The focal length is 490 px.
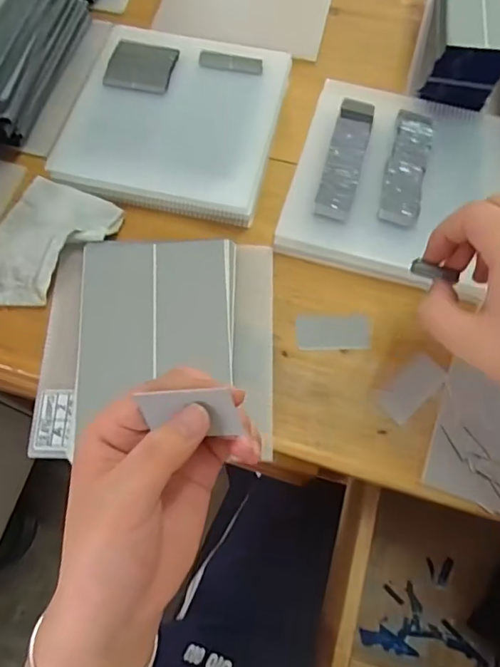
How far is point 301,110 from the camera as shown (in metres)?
0.425

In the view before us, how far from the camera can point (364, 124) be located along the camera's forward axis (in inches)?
15.20

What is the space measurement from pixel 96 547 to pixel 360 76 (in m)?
0.436

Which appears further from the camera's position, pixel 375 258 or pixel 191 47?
pixel 191 47

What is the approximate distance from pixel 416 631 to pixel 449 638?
1.14 inches

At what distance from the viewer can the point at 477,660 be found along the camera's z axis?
1.380 feet

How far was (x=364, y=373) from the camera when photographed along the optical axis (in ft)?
1.112

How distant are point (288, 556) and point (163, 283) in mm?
299

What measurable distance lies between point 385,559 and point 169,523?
0.297m

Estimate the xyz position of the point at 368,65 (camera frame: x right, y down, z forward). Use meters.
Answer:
(0.109, -0.245, 0.451)

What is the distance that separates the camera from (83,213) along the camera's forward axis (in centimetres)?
37.6

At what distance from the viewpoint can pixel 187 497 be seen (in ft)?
0.788

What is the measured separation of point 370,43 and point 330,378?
0.329 m

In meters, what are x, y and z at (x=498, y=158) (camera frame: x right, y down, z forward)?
(0.192, -0.135, 0.379)

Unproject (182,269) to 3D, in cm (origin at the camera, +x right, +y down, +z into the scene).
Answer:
(-4.9, -4.6, 35.6)

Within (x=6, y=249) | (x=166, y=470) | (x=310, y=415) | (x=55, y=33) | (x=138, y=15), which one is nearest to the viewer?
(x=166, y=470)

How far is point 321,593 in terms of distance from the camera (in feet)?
1.497

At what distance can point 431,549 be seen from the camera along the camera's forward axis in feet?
1.495

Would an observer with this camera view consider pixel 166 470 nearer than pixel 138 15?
Yes

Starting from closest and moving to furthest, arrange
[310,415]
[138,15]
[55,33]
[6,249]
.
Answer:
[310,415], [6,249], [55,33], [138,15]

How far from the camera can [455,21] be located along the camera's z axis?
365 millimetres

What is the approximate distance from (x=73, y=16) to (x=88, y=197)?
18.8 cm

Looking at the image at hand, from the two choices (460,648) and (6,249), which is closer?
(6,249)
